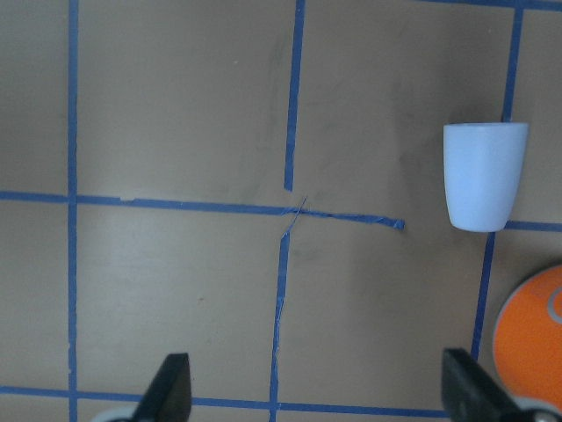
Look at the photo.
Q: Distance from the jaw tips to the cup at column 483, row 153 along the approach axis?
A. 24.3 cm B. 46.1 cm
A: A
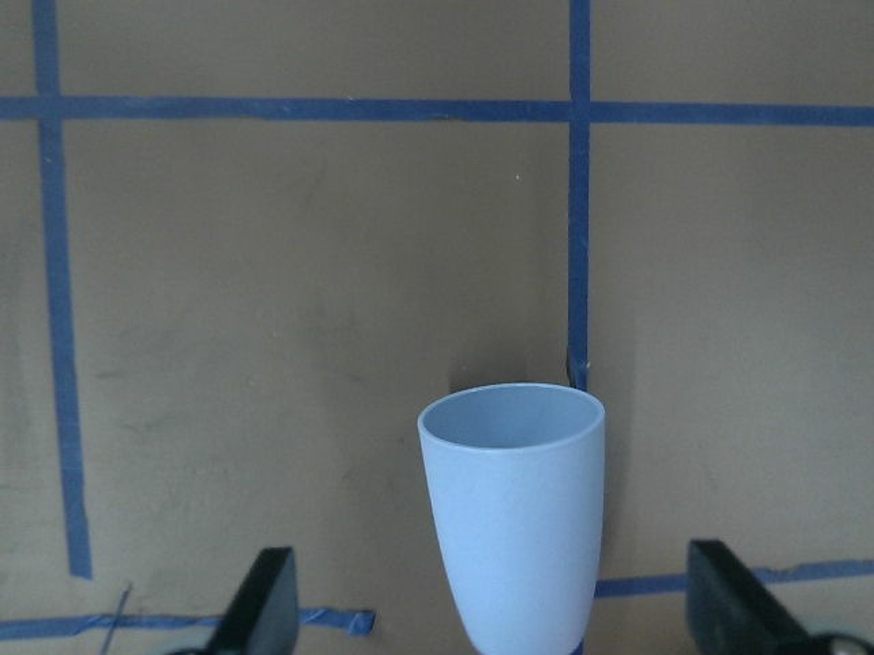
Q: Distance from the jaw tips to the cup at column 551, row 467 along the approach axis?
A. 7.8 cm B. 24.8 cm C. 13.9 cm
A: A
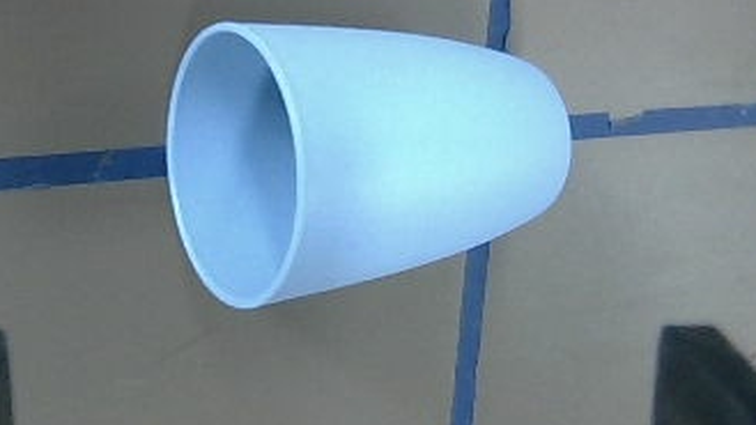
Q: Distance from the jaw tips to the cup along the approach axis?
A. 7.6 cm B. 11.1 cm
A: B
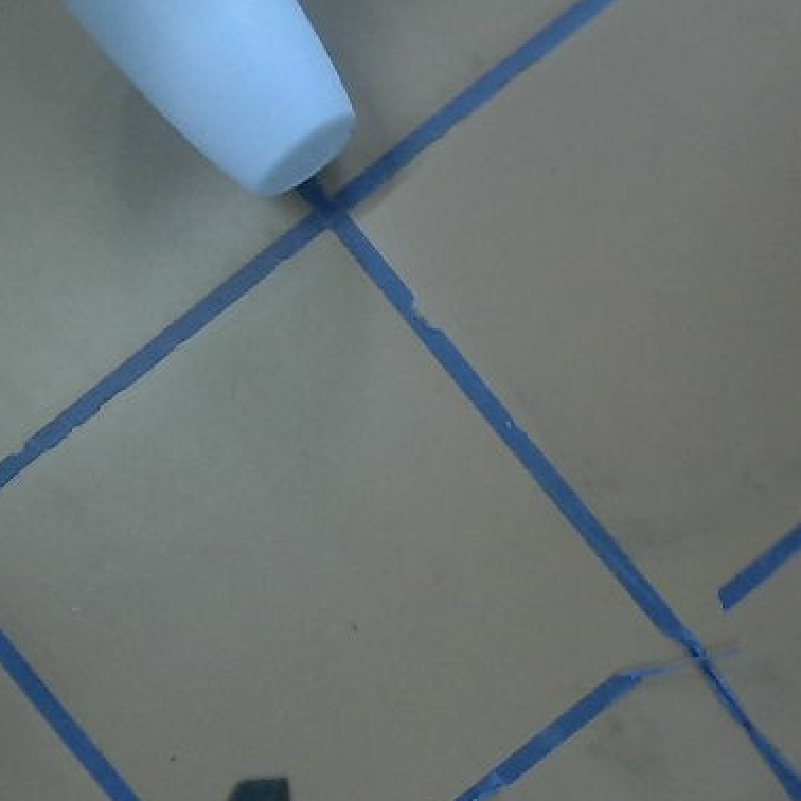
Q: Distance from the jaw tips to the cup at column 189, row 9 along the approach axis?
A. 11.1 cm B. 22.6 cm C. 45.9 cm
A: B
